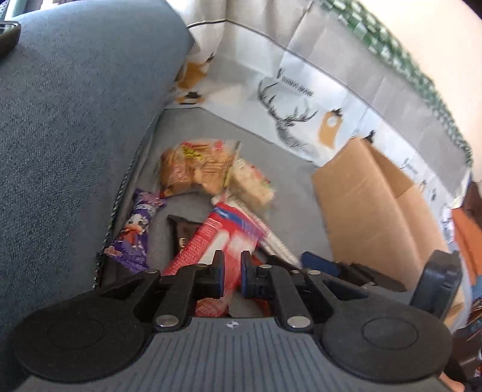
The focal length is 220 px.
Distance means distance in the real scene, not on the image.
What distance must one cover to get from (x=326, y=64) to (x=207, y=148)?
464 mm

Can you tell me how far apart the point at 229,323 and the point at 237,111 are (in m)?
0.44

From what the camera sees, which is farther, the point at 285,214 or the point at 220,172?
the point at 285,214

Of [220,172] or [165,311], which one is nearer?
[165,311]

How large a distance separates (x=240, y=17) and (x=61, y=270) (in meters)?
0.54

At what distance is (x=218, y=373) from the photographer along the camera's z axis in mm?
40

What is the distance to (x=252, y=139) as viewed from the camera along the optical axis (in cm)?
40.5

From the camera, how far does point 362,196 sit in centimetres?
30.3

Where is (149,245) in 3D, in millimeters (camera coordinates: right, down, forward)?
(-83, 43, 204)

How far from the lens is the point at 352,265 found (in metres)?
0.24

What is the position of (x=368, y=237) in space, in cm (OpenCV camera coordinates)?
(19.1, 5.0, 27.4)

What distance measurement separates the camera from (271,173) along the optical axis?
36.9 cm

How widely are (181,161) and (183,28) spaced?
0.23m

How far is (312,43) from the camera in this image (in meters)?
0.44

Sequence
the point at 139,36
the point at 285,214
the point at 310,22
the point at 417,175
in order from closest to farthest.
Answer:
the point at 139,36, the point at 285,214, the point at 310,22, the point at 417,175

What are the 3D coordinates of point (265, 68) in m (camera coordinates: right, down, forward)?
(0.075, -0.317, 0.459)

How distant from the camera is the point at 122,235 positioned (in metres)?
0.16

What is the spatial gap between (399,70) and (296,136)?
45.0 centimetres

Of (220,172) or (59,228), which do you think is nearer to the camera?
(59,228)

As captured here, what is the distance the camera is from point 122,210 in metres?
0.21

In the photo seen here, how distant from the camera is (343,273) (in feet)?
0.74

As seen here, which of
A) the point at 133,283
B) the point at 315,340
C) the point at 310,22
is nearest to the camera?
the point at 315,340

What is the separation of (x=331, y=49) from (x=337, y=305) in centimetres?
62.5
